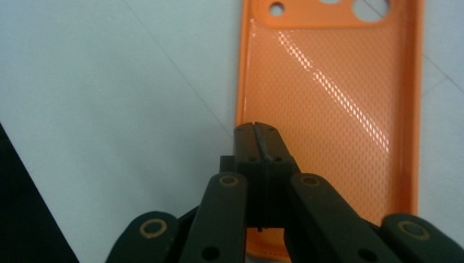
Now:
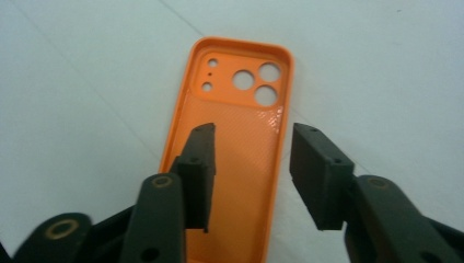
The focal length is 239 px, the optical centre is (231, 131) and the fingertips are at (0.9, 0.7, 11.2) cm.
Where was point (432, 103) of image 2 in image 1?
out of view
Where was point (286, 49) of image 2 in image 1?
out of view
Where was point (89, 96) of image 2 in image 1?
[123, 16]
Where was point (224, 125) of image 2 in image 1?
[314, 60]
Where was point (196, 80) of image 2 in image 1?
[259, 2]
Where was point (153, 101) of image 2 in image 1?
[205, 26]
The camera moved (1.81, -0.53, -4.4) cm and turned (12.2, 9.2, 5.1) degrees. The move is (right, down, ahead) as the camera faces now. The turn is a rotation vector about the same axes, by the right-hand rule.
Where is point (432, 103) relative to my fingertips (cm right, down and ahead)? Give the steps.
Same point in image 1: out of view, so can't triangulate
Depth by eye ≈ 16.8 cm
Right of the camera ≈ 14.3 cm
Down from the camera ≈ -2.0 cm
Offset = (right, down, depth) − fingertips = (14.3, -2.0, 16.8) − (0.9, 0.7, 11.2) = (13.4, -2.7, 5.6) cm
Would the fingertips close on that exact spot? no
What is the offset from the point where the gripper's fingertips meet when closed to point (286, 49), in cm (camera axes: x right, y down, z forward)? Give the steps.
Same point in image 1: out of view, so can't triangulate
Depth by eye ≈ 17.7 cm
Right of the camera = (x − centre x) × depth / focal length = (286 − 231) × 17.7 / 239 = 4.1 cm
Down from the camera = (y − centre y) × depth / focal length = (49 − 131) × 17.7 / 239 = -6.1 cm
Offset = (right, down, depth) − fingertips = (4.1, -6.1, 17.7) − (0.9, 0.7, 11.2) = (3.2, -6.8, 6.5) cm
Would the fingertips close on that exact spot? no
